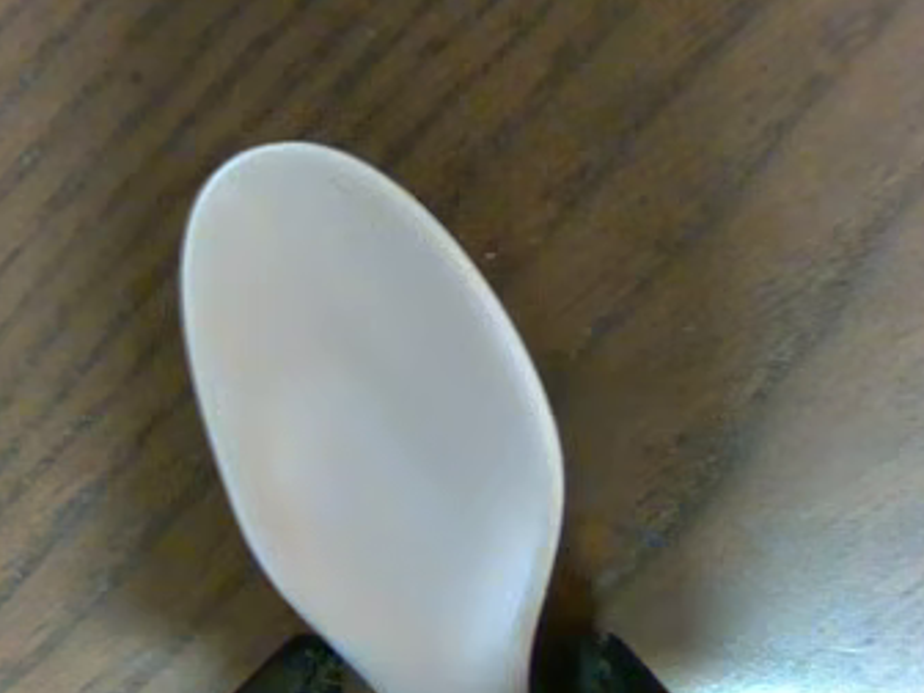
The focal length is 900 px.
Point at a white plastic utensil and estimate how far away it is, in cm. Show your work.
Location: (378, 411)
Edge pixels: (264, 570), (560, 452)
Apparent size = √((560 − 264)² + (570 − 452)²) = 319 px
True size ≈ 3.3 cm
Depth = focal length × true size / apparent size = 900 × 3.3 / 319 = 9.3 cm
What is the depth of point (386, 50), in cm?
8.8
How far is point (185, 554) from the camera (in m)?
0.100
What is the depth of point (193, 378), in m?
0.092
